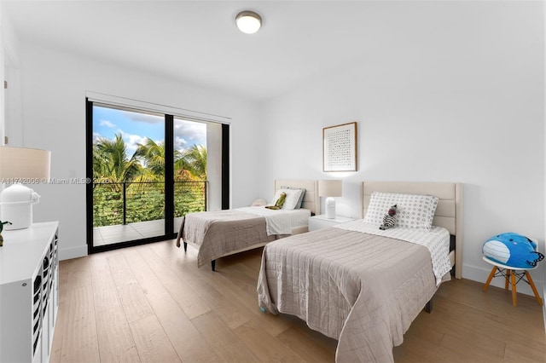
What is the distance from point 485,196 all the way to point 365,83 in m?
2.01

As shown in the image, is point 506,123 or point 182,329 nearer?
point 182,329

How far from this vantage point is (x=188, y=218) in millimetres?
3344

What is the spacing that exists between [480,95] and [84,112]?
4.86 metres

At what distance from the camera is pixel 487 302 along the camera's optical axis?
211cm

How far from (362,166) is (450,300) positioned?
73.7 inches

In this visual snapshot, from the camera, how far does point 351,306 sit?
4.58 feet

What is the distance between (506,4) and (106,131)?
513 cm

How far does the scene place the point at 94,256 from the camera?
3.32 meters

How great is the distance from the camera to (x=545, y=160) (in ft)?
6.92

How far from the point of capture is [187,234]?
11.0 ft

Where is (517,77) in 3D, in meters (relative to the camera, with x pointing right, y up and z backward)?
(2.35, 1.01, -2.29)

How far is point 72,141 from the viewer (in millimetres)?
3240

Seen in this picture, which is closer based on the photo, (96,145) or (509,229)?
(509,229)

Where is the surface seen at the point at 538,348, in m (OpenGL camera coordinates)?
(1.75, -1.10, -1.56)

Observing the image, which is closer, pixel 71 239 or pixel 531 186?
pixel 531 186

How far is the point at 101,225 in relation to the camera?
3865 mm

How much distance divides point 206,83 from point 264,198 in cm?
255

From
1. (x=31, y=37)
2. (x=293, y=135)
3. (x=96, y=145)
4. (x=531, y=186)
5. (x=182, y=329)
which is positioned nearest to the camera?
(x=182, y=329)

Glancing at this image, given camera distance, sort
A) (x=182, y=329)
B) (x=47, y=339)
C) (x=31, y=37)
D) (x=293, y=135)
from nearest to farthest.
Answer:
1. (x=47, y=339)
2. (x=182, y=329)
3. (x=31, y=37)
4. (x=293, y=135)

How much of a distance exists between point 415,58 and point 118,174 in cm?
461

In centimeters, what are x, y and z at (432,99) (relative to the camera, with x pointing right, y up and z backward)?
(187, 97, -280)

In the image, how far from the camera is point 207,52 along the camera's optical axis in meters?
3.18
